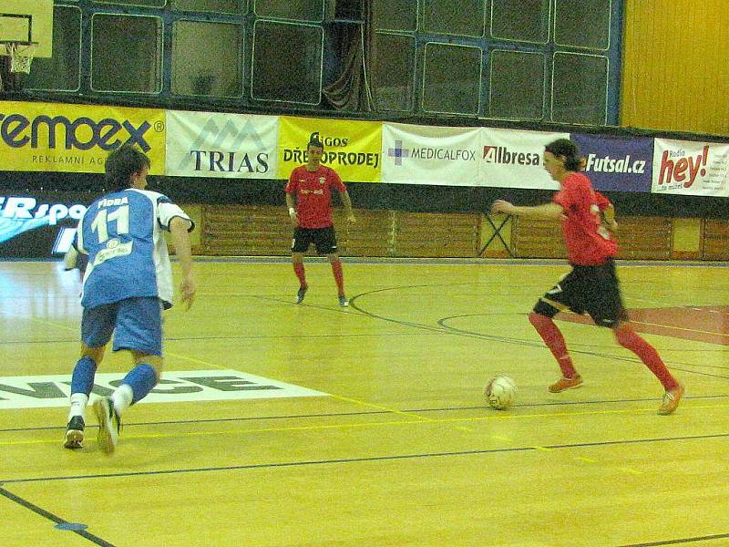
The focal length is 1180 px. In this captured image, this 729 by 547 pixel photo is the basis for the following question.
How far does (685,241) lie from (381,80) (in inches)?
349

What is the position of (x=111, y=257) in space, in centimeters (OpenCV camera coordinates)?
(-132, -8, 617)

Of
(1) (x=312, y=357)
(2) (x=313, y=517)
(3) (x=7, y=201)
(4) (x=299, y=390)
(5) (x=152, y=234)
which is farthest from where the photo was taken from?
(3) (x=7, y=201)

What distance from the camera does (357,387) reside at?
8.67 meters

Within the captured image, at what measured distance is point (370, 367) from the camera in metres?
9.67

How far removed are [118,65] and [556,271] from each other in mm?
9588

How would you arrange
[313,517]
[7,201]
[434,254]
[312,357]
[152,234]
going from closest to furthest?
[313,517], [152,234], [312,357], [7,201], [434,254]

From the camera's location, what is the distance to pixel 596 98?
28.2 m

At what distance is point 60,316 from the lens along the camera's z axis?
1266 cm

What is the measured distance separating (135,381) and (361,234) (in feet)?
63.3

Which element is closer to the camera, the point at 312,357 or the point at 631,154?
the point at 312,357

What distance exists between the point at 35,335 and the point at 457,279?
1046 centimetres

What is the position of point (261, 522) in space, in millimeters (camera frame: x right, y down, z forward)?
(-420, 1013, 4812)

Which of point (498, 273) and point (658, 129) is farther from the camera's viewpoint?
point (658, 129)

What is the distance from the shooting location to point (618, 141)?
89.4 ft

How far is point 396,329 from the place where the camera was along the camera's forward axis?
41.2 feet

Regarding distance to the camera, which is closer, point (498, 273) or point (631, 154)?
point (498, 273)

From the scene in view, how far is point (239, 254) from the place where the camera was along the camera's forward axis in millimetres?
24188

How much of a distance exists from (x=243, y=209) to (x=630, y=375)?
49.9 ft

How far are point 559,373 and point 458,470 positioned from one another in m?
3.93

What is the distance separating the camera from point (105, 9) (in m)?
23.0

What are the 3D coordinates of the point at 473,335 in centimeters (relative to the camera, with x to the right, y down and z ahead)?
(114, 64, 1236)

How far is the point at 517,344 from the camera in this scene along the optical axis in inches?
459
